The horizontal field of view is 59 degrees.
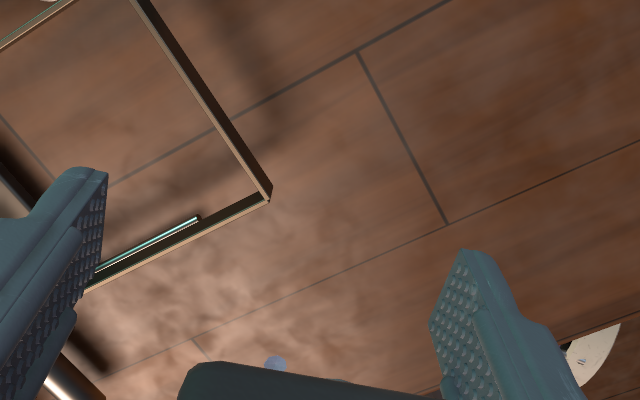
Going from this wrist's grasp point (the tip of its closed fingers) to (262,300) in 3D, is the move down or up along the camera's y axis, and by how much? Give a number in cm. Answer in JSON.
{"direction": "down", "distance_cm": 6.3}

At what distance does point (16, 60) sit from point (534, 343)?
1.143 ft

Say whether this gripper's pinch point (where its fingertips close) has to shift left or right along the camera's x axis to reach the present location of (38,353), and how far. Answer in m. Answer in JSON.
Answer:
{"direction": "left", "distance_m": 0.046}

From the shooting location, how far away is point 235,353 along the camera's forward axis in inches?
18.24

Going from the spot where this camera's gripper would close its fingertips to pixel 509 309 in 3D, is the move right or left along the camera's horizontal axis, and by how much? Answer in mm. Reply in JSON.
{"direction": "right", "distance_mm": 56}

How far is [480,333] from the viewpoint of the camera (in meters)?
0.13

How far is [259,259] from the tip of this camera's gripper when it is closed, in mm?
265

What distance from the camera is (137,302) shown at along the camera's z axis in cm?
44.1

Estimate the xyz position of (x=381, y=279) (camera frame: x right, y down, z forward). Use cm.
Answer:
(4.6, 5.9, 42.5)

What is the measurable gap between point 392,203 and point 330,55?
11.1 centimetres

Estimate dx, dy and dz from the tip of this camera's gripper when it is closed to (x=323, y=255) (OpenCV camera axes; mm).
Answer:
(13, 26, 259)

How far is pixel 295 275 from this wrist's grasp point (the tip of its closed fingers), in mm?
271

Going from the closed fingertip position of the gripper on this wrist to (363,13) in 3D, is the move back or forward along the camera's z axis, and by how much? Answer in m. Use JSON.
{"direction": "forward", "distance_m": 0.177}

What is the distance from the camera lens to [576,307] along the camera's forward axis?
1.420ft

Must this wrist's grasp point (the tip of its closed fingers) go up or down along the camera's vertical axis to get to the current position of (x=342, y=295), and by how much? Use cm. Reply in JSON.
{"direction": "down", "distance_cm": 5.8}

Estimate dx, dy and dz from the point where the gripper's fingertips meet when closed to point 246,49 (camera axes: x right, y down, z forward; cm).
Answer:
(-3.4, -10.6, 18.9)

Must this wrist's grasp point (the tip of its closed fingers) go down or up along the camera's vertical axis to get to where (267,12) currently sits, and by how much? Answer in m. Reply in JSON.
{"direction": "up", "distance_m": 0.125}

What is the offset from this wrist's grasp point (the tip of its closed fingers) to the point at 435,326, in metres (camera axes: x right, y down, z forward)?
(0.044, 0.021, 0.005)

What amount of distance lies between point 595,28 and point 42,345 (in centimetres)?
33.6

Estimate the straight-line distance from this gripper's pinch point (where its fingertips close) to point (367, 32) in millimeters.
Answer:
219
